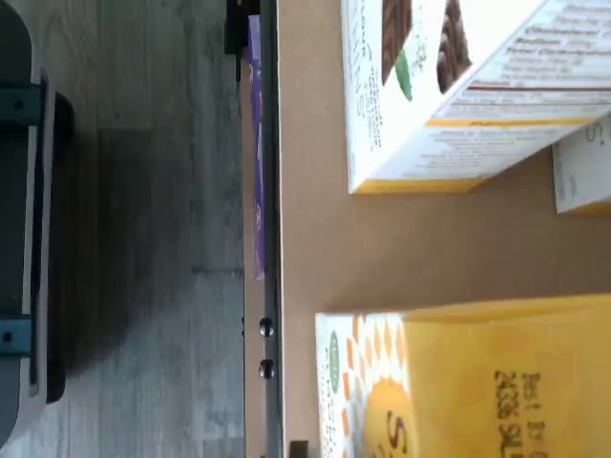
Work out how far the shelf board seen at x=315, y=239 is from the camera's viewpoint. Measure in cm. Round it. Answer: 24 centimetres
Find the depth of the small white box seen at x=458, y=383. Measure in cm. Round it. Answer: 11 centimetres
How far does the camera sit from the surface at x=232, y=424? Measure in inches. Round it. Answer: 37 inches
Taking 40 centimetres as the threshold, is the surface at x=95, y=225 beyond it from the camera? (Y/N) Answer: Y
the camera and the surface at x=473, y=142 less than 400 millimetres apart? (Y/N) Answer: Y
